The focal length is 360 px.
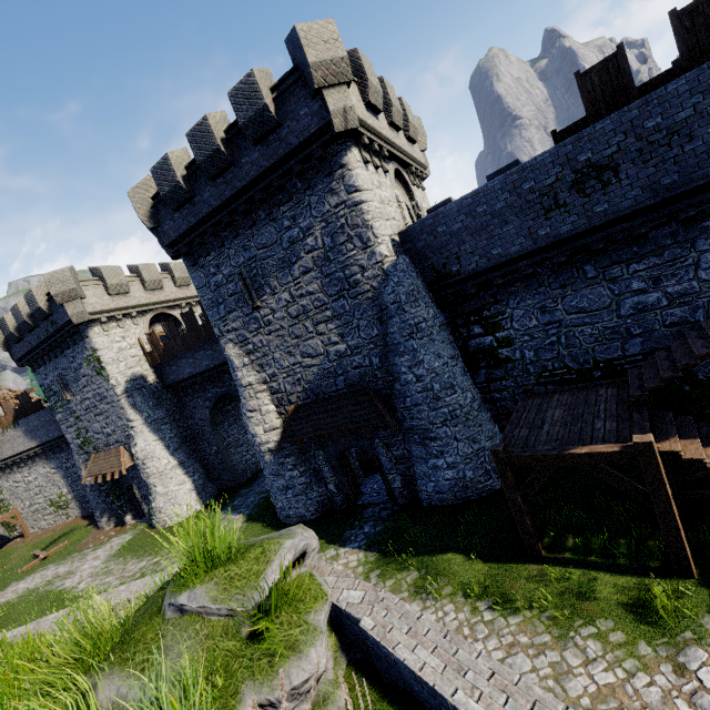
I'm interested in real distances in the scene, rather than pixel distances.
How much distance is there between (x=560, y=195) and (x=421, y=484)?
1092 cm

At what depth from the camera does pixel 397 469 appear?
15.0 m

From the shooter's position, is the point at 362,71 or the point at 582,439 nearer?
the point at 582,439

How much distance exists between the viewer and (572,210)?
10492 mm

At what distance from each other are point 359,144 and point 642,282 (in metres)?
10.2

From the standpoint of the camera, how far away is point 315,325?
48.4ft

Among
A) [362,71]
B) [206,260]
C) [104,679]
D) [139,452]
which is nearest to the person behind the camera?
[104,679]

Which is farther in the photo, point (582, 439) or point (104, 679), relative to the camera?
point (582, 439)

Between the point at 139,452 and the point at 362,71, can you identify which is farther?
the point at 139,452

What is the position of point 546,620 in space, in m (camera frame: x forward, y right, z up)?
(7.98, 4.30, -5.97)

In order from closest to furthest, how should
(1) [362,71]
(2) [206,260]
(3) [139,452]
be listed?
(1) [362,71], (2) [206,260], (3) [139,452]

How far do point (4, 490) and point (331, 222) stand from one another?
4182 cm

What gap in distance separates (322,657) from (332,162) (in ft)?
43.8

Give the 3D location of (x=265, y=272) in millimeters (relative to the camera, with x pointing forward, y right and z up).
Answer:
(15109, -3801, 3518)

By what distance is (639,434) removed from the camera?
7590 mm

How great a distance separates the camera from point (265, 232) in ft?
47.8

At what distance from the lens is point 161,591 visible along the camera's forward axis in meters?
5.39

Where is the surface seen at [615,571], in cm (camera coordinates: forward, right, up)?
(816, 598, -499)

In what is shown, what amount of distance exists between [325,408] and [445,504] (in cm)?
599

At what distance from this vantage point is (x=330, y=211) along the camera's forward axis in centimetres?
1312

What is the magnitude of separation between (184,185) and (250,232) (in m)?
3.19

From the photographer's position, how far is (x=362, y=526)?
14547 millimetres

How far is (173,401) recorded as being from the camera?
2534 centimetres
